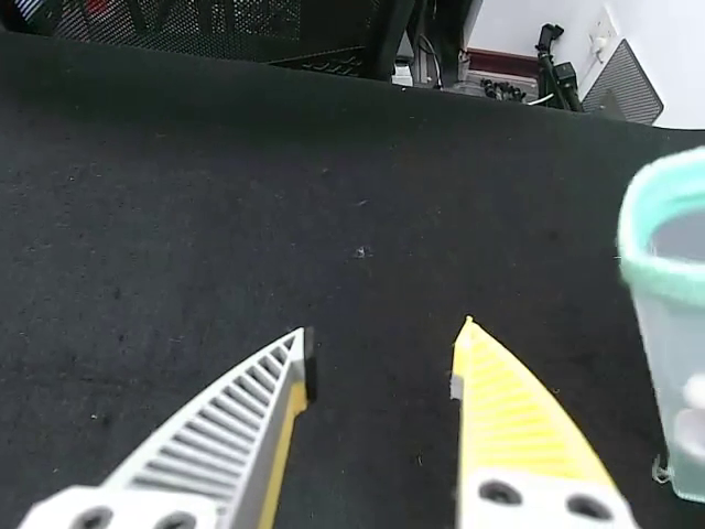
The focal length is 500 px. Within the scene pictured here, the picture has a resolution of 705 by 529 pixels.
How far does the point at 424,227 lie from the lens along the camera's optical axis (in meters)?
0.362

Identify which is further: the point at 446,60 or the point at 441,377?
the point at 446,60

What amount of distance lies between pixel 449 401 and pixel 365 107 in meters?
0.262

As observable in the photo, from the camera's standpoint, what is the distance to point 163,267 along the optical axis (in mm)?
316

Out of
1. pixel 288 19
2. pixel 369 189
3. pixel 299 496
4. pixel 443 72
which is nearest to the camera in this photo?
pixel 299 496

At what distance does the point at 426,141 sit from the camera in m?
0.418

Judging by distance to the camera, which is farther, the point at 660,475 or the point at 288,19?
the point at 288,19

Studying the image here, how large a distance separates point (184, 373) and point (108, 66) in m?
0.289

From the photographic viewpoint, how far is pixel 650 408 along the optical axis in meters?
0.302

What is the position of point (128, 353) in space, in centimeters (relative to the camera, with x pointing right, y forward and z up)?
(-11.8, 28.1, -5.3)

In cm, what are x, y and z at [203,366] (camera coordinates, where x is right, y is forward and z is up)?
(-7.7, 28.1, -6.0)

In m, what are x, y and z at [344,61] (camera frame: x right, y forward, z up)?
(0.005, 0.659, 0.259)

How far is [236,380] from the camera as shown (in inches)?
4.23

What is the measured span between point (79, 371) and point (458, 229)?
258mm

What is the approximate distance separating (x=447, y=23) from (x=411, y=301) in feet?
5.943

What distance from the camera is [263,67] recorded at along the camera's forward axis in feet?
1.475

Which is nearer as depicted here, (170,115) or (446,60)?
(170,115)

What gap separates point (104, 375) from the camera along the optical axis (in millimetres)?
272

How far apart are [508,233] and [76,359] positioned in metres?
0.293

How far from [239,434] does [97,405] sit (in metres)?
0.206

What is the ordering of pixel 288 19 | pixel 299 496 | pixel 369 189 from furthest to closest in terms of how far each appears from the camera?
1. pixel 288 19
2. pixel 369 189
3. pixel 299 496

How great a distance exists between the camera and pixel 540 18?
171.5 centimetres

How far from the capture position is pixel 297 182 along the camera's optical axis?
0.373 m
